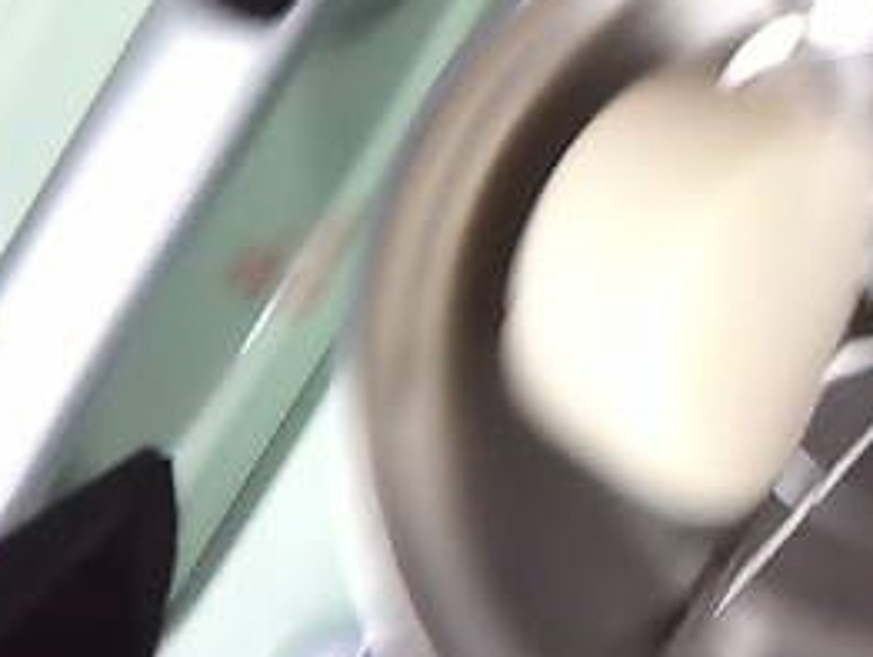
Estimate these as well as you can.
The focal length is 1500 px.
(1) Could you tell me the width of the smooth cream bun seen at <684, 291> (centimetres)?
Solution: 4.7 cm
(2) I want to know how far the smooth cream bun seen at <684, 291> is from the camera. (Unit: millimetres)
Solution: 203 mm
